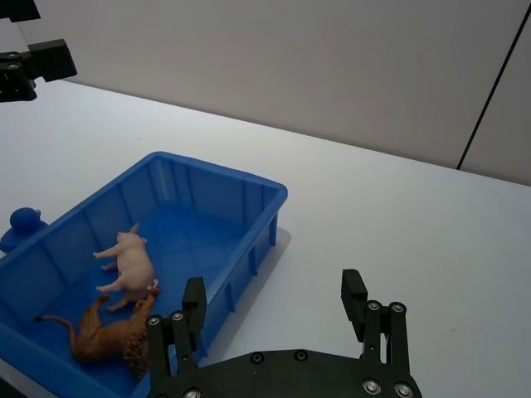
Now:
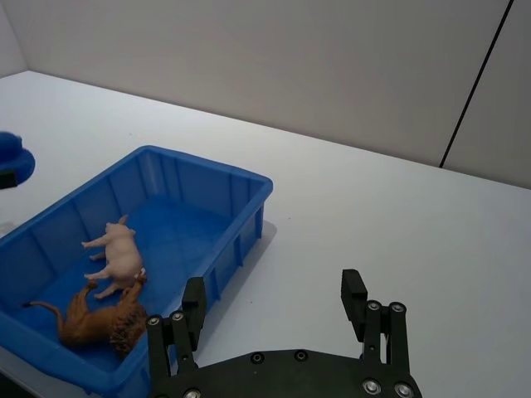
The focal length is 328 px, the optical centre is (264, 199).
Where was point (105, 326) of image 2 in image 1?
[119, 341]
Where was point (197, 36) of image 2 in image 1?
[205, 37]
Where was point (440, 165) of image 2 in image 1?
[458, 167]
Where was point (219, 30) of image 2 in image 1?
[228, 31]
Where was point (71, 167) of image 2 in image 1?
[81, 173]
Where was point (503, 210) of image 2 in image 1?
[525, 214]
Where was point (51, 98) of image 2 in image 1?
[60, 102]
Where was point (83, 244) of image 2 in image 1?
[94, 254]
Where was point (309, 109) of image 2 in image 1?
[320, 110]
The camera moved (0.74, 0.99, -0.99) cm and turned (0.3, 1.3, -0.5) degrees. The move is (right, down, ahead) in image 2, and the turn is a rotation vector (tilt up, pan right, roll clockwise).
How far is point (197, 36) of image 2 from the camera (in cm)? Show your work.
In image 1: (205, 37)
Lens distortion: small
With the camera's turn undone = (205, 37) rotated by (-0.3, -1.3, 0.5) degrees = (199, 38)
Parallax in x = 199 - 197 = 2 px, too small to triangulate
Depth by eye ≈ 57.2 cm
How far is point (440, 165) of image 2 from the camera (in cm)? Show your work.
In image 1: (458, 167)
Lens distortion: small
With the camera's turn undone = (458, 167) rotated by (-0.3, -1.3, 0.5) degrees = (448, 171)
Parallax in x = 448 - 440 = 8 px, too small to triangulate
Depth by eye ≈ 52.3 cm
